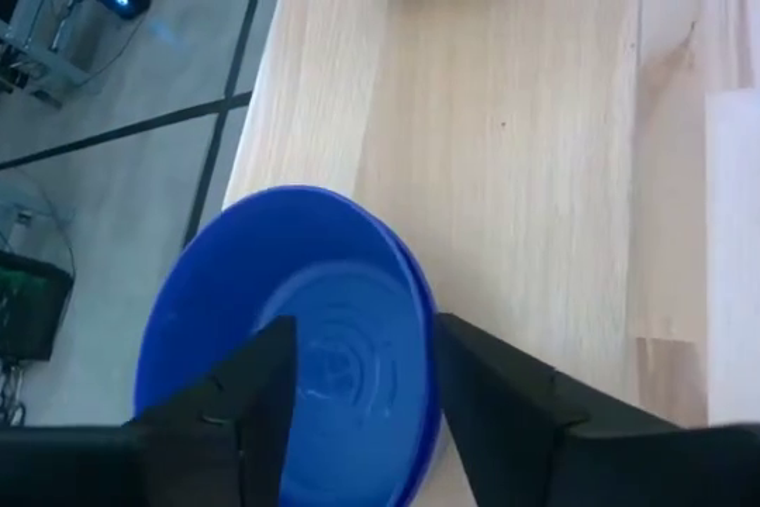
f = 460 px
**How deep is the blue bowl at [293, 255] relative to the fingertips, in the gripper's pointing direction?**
93 millimetres

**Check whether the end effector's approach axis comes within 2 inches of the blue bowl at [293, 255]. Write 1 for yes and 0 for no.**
1

